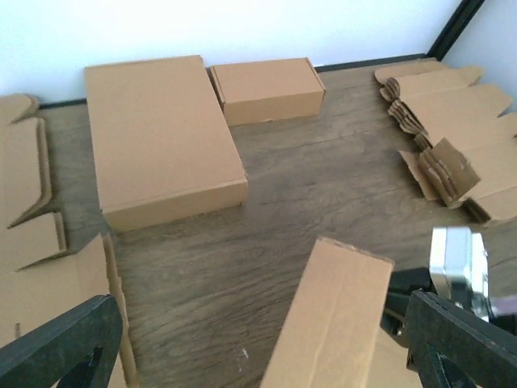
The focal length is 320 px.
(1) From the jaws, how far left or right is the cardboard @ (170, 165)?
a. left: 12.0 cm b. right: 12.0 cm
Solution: a
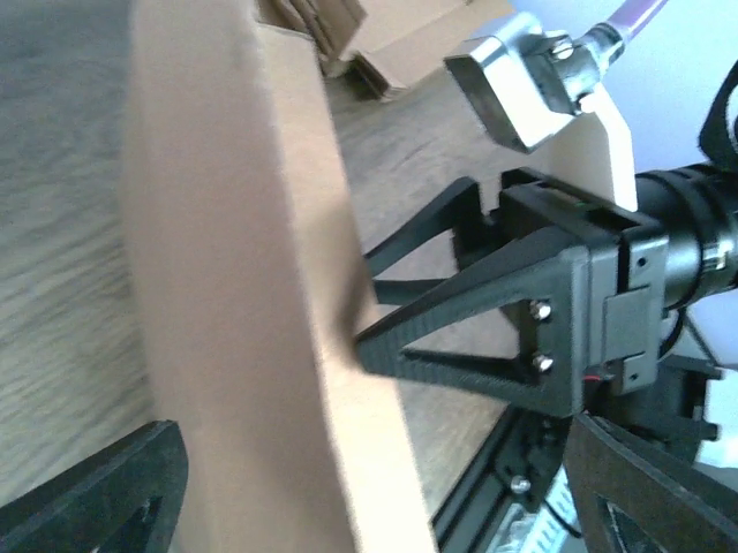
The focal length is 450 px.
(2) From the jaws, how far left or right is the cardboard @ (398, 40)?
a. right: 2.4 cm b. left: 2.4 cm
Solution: a
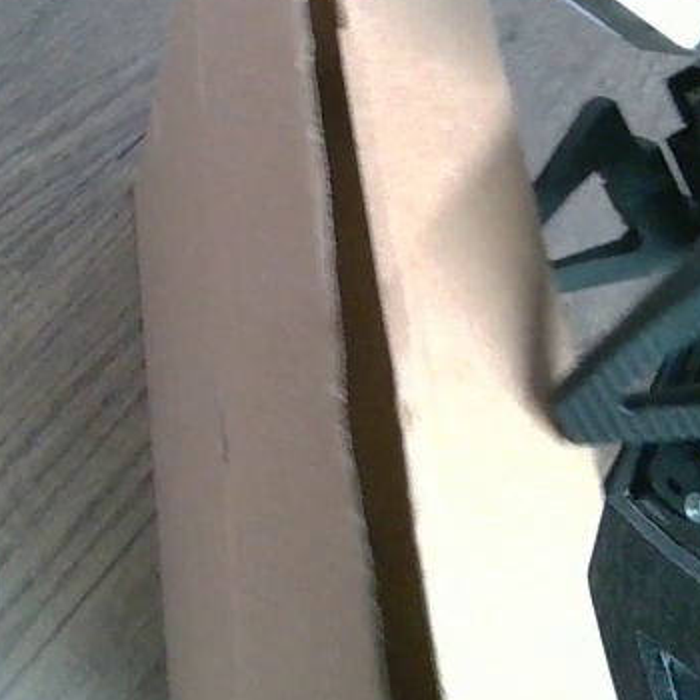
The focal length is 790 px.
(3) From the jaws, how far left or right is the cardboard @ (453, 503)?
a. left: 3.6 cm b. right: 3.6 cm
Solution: b
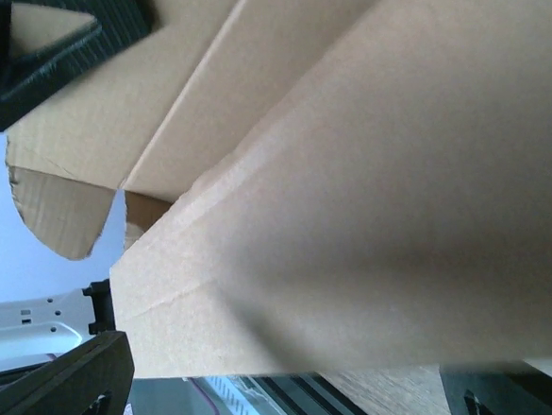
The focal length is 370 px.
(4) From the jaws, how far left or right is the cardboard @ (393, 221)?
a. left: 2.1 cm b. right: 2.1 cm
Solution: b
